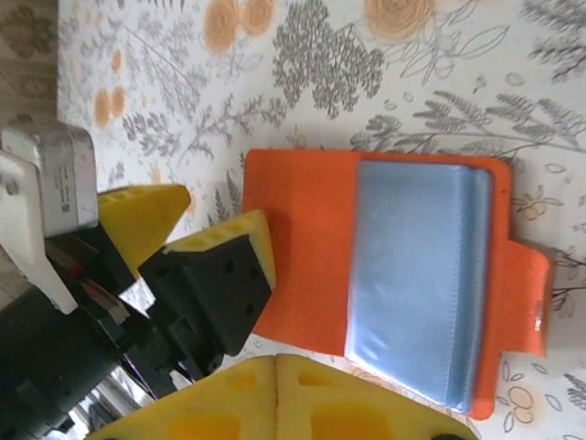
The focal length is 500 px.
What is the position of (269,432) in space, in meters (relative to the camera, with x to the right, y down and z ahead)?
(-0.003, 0.028, 0.067)

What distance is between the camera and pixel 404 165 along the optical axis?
0.688ft

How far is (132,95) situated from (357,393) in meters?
0.416

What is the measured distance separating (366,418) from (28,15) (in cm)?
72.5

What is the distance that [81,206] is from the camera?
0.684 feet

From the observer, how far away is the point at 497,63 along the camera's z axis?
0.638ft

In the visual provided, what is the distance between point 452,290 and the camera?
194 mm

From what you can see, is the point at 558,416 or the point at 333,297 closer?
the point at 558,416

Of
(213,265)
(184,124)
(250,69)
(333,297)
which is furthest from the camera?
(184,124)

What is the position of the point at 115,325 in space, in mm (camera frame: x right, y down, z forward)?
(-73, 43, 205)

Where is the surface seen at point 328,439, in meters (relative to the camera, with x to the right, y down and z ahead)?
(0.005, 0.032, 0.074)

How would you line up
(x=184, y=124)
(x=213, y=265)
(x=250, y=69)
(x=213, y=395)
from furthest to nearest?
1. (x=184, y=124)
2. (x=250, y=69)
3. (x=213, y=265)
4. (x=213, y=395)

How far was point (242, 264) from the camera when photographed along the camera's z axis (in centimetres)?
23.0

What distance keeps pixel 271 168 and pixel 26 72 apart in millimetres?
527

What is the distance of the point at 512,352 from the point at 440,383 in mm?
30

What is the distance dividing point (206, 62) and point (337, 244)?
180 mm

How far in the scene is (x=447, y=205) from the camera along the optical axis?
7.64 inches

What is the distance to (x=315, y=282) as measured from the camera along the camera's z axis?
25.5 cm

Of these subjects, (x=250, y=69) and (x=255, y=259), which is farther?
(x=250, y=69)

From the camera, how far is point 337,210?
24.2cm

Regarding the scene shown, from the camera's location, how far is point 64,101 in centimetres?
57.6

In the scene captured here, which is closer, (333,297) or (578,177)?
(578,177)

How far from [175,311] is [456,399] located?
11.8cm
